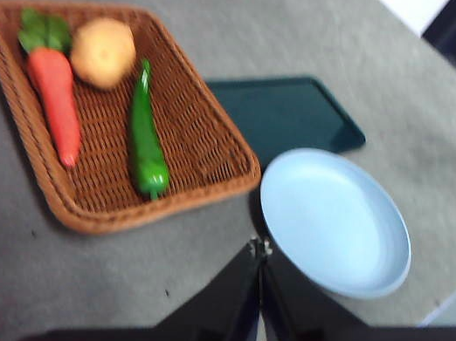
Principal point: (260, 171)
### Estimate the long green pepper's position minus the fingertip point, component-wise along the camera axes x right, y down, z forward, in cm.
-10.1, -2.7, 23.0

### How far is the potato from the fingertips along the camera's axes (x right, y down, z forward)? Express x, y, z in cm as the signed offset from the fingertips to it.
-16.4, -15.3, 28.2

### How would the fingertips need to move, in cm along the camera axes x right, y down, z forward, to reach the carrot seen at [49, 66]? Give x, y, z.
-20.8, -13.0, 26.0

